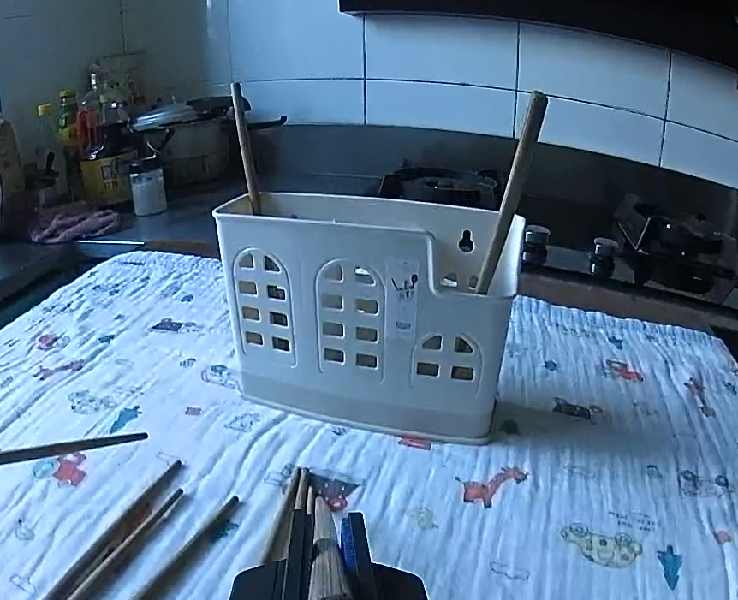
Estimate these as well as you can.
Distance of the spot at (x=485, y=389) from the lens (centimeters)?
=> It's roughly 33.0 cm from the lens.
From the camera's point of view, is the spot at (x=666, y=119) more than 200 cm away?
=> nope
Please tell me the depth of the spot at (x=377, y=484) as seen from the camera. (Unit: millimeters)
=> About 303 mm from the camera.
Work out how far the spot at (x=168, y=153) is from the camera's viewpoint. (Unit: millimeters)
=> Estimated at 1049 mm.
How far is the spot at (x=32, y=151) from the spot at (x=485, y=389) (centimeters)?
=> That's roughly 105.6 cm.
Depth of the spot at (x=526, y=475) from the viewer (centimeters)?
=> Approximately 31.2 cm.
